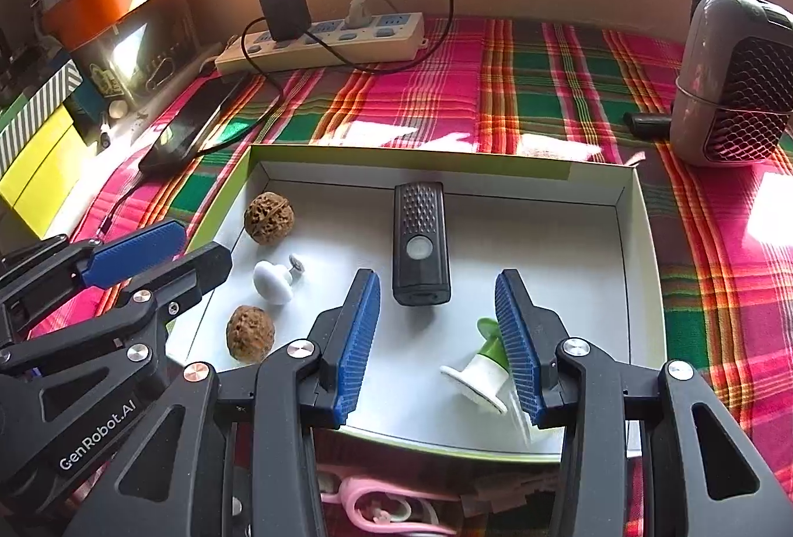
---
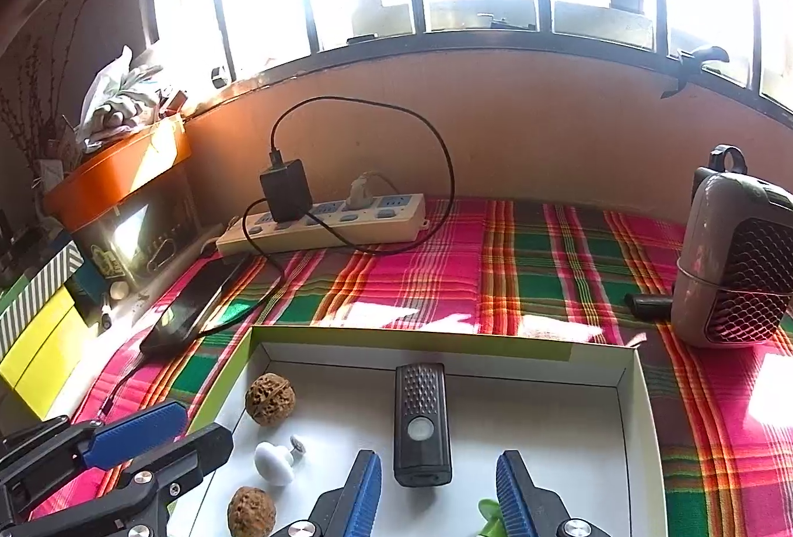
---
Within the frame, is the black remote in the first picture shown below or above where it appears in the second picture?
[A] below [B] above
B
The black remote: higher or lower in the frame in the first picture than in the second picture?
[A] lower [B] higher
B
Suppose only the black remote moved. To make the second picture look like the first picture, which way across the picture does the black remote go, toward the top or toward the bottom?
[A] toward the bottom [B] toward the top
B
